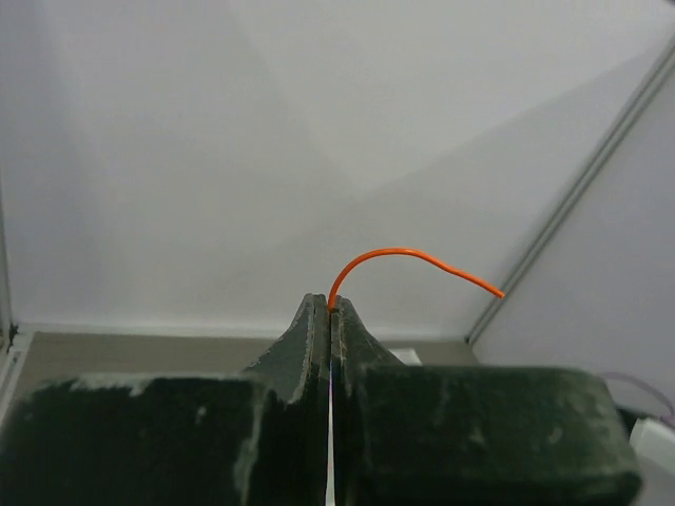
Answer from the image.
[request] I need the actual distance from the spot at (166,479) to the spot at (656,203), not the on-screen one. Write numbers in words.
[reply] one hundred nine centimetres
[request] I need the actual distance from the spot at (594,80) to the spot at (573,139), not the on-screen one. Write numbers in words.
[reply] thirteen centimetres
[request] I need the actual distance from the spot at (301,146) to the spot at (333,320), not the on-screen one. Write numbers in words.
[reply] seventy centimetres
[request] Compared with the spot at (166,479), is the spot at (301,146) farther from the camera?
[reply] yes
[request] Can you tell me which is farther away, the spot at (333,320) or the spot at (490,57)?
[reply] the spot at (490,57)
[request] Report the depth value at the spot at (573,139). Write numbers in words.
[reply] ninety-six centimetres
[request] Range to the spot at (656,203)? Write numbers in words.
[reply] eighty-seven centimetres
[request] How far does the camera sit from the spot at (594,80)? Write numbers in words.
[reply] eighty-eight centimetres
